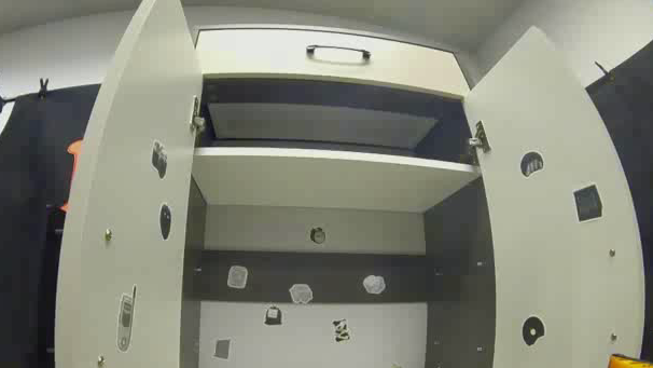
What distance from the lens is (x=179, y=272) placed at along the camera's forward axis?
0.376 meters

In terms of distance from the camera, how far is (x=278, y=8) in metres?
2.046

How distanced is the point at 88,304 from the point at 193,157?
0.369m

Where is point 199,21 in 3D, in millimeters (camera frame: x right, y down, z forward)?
(-735, -1276, 1956)

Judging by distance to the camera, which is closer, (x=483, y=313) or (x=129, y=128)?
(x=129, y=128)

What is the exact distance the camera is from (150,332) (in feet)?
0.832

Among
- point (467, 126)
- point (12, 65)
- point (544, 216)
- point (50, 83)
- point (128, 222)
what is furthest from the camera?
point (12, 65)

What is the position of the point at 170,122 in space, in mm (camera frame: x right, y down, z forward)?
(-167, -85, 353)

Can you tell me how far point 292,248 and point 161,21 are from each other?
54.7 centimetres

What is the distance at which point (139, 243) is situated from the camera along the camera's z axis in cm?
24.8

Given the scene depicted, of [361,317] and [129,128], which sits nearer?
[129,128]

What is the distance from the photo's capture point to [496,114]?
48.4 centimetres

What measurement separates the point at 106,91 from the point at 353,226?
24.01 inches

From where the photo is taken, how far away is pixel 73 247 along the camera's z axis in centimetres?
15.2

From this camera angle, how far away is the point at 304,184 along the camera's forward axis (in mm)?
618

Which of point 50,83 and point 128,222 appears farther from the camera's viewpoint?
point 50,83

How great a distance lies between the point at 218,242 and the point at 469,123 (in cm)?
55.3

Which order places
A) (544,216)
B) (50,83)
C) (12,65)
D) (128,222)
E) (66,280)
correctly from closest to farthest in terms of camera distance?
(66,280)
(128,222)
(544,216)
(50,83)
(12,65)

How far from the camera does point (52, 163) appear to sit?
792mm

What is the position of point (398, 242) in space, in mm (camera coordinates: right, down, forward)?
(162, 140, 749)

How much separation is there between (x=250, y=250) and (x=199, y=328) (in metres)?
0.213

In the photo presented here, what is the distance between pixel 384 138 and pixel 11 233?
101.2cm

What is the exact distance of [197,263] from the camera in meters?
0.604
